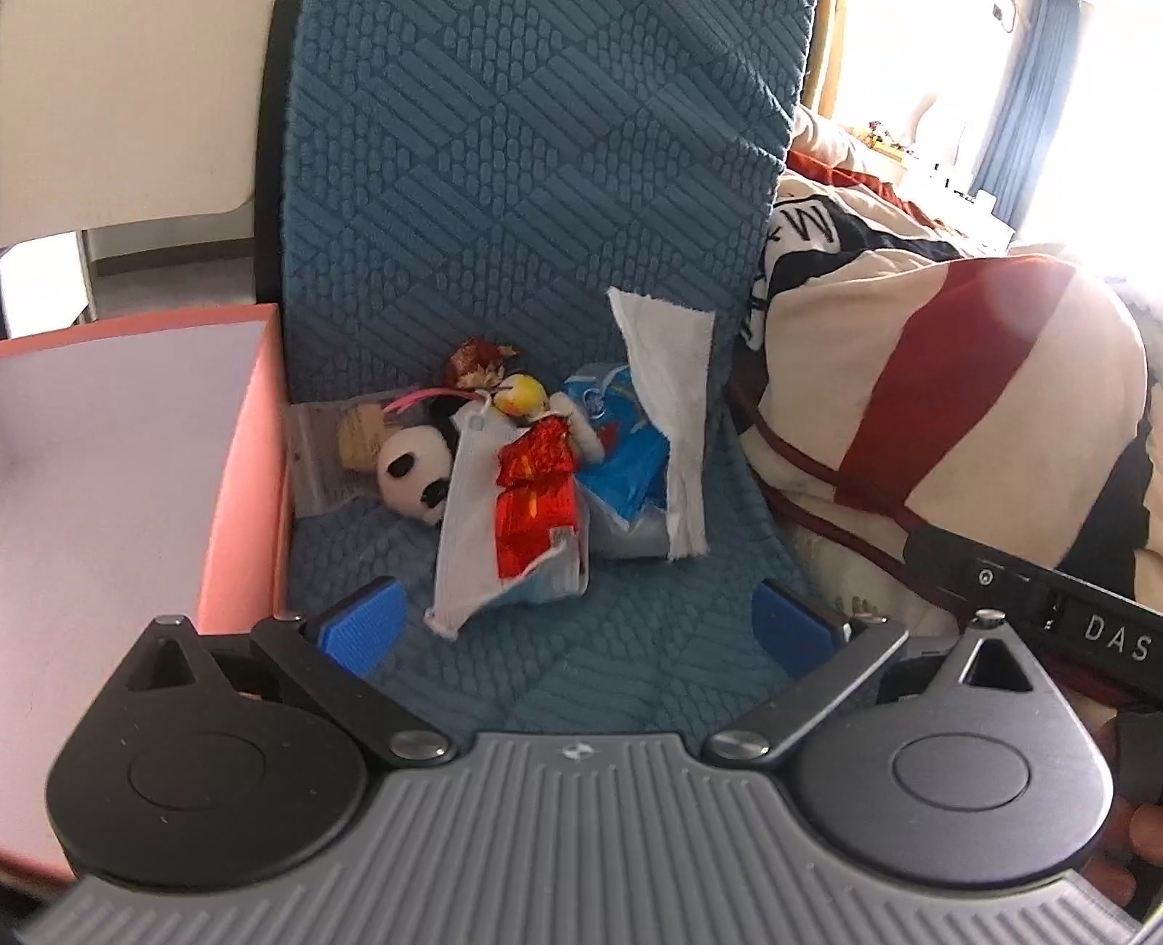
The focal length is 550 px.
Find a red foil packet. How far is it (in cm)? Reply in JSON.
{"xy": [535, 495], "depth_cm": 33.1}
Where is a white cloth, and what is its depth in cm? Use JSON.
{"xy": [669, 408], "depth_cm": 37.0}
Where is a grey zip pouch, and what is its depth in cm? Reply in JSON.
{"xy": [318, 463], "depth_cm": 35.6}
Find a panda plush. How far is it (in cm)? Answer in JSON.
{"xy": [415, 473], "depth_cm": 33.2}
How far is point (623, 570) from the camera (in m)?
0.368
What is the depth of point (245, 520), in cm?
21.9
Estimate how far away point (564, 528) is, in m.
0.314
